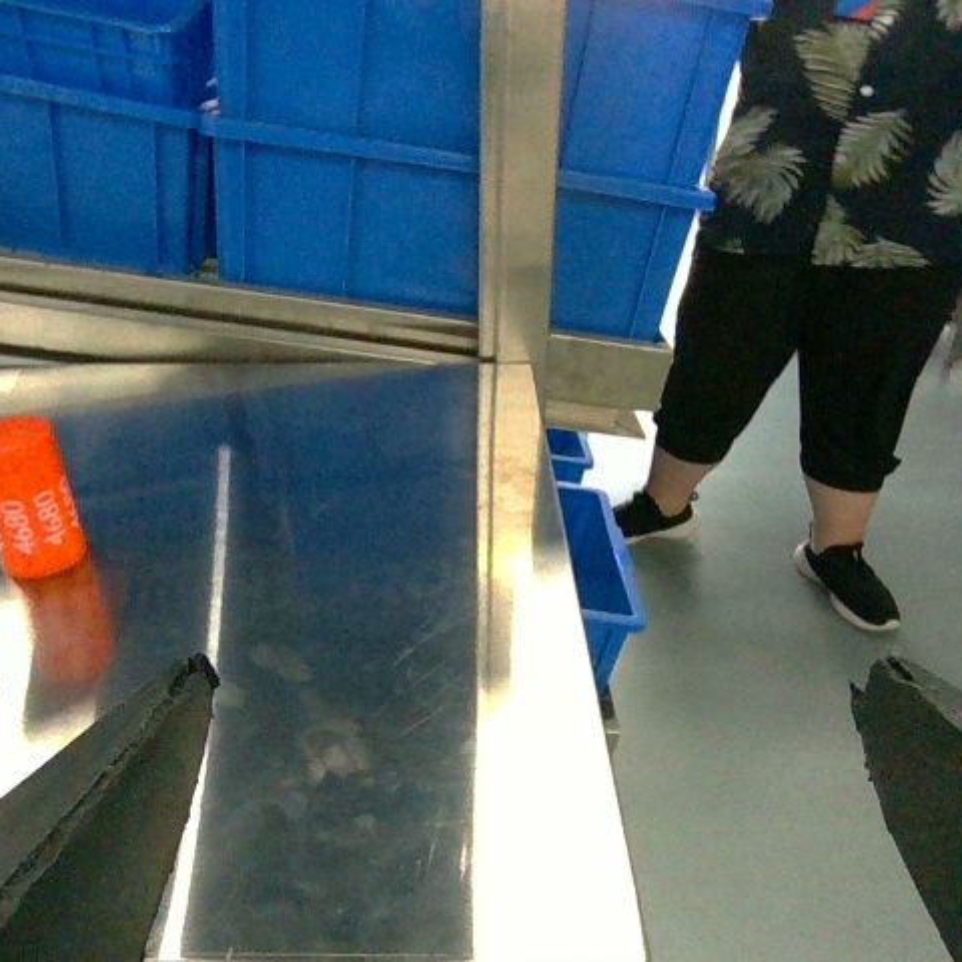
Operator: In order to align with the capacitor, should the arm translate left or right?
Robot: left
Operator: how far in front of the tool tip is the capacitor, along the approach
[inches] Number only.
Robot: 11.8
